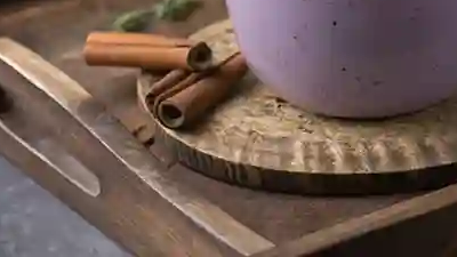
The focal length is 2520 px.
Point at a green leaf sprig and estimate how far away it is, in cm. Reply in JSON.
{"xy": [158, 13], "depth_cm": 81.9}
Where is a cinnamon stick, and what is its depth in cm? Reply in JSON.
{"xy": [145, 53], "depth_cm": 75.6}
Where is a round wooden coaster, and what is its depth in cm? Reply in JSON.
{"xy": [387, 144], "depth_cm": 72.5}
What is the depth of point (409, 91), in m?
0.732
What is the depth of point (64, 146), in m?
0.745
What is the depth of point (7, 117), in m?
0.773
